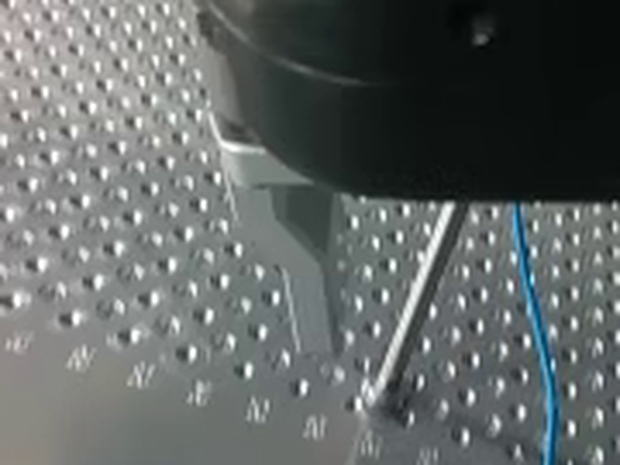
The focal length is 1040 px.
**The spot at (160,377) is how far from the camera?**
35.6 cm

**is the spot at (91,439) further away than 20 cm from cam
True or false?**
True

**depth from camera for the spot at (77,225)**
40.4 cm

